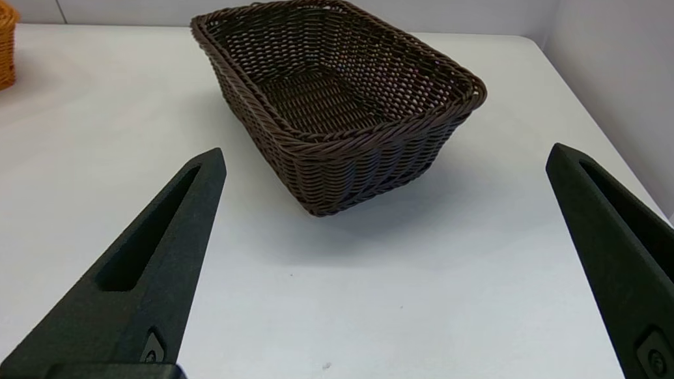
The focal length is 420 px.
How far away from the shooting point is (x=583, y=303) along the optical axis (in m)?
0.295

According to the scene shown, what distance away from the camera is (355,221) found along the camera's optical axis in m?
0.360

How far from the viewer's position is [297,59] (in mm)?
541

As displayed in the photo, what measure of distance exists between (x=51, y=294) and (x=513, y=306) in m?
0.329

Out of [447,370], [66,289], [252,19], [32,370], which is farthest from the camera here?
[252,19]

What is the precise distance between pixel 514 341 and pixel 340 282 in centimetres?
12.3

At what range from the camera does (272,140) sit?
0.312 metres

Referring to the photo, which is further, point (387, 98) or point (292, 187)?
point (387, 98)

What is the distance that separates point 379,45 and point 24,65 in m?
0.507

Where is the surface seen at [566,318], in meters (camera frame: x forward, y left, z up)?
(0.288, -0.158, -0.089)

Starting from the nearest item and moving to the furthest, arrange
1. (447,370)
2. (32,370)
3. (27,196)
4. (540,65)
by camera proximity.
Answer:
(32,370)
(447,370)
(27,196)
(540,65)

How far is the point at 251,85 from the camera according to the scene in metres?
0.345

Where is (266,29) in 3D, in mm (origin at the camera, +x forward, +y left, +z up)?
(502, 85, 193)

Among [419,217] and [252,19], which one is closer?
[419,217]

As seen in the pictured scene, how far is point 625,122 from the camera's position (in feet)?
1.577

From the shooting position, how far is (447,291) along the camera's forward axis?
1.001 feet

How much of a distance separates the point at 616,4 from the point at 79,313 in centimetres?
62.9

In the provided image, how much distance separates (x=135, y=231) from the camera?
89mm

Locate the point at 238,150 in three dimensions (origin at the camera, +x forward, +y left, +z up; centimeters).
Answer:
(43.7, 10.2, 4.0)

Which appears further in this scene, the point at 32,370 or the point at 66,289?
the point at 66,289

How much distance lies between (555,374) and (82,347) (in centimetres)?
27.4

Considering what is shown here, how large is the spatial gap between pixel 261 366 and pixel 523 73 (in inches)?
20.32

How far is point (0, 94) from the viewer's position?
1.737 ft
